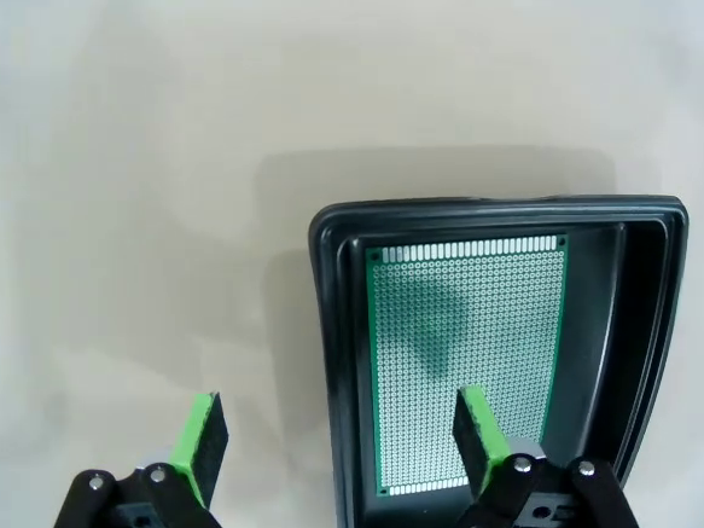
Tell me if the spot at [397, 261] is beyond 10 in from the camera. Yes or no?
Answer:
No.
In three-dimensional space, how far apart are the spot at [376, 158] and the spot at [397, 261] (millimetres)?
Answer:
About 37 mm.
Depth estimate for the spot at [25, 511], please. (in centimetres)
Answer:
About 18.9 cm.
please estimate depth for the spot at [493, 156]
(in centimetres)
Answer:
About 14.9 cm.
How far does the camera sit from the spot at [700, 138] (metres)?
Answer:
About 0.151 m.
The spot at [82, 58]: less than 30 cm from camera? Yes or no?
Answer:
Yes.
